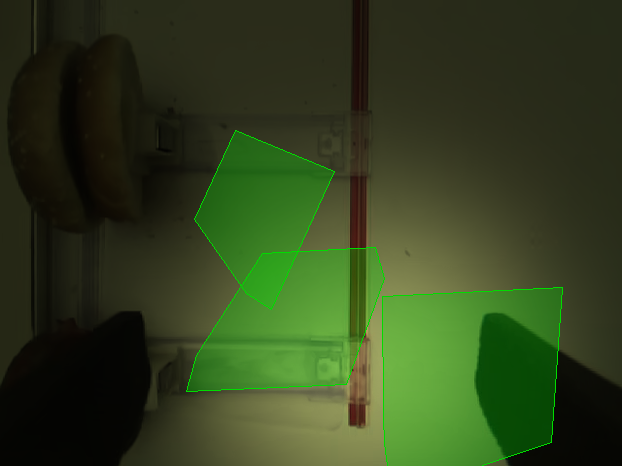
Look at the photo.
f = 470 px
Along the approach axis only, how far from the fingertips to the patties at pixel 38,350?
97 millimetres.
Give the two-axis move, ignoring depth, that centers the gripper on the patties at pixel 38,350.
135 millimetres to the left, 73 millimetres down.
